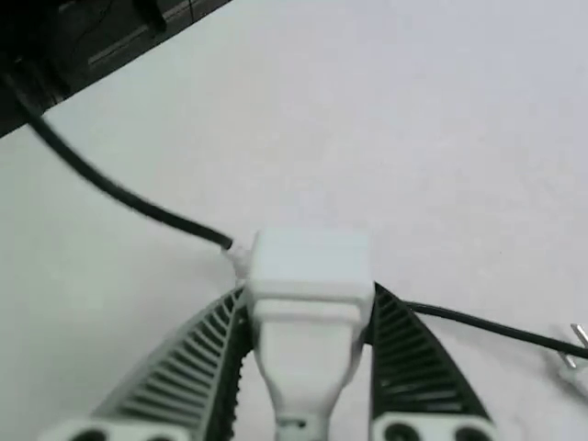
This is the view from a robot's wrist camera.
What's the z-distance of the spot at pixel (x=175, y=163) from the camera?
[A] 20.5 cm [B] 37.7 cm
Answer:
A
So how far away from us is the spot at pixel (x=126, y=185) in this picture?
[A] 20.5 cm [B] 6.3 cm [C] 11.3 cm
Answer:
A
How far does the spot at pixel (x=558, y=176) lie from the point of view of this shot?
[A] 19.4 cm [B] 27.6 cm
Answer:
A
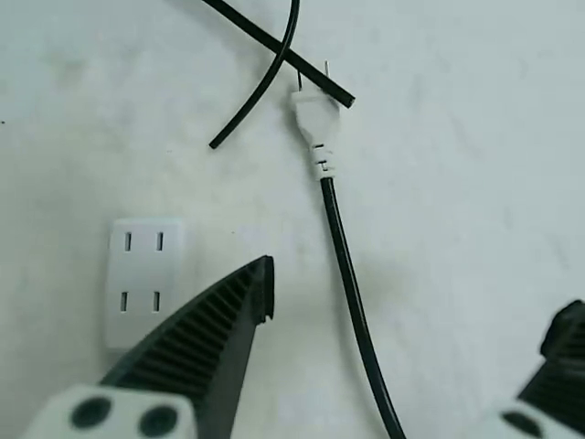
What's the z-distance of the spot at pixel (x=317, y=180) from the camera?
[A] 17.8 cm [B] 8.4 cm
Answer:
A
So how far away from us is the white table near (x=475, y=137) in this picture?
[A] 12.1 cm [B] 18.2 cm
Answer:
B
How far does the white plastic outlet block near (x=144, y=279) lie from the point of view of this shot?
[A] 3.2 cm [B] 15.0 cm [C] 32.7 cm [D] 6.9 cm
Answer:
B
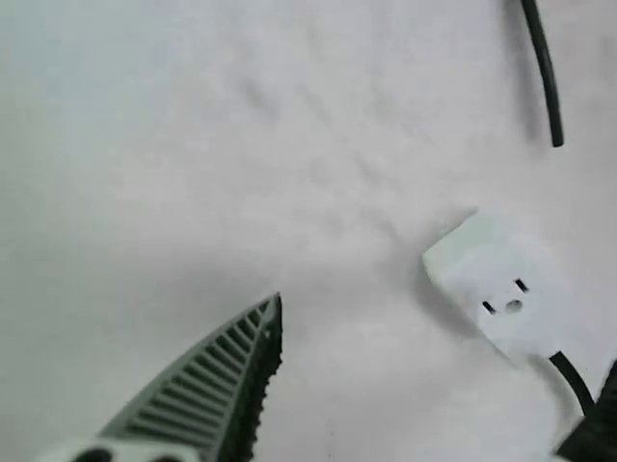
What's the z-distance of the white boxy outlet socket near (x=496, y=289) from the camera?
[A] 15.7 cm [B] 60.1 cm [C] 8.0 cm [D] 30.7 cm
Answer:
A
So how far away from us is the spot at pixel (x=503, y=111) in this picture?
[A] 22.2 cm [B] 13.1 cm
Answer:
B
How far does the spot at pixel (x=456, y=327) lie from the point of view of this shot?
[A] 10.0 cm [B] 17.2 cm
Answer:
B
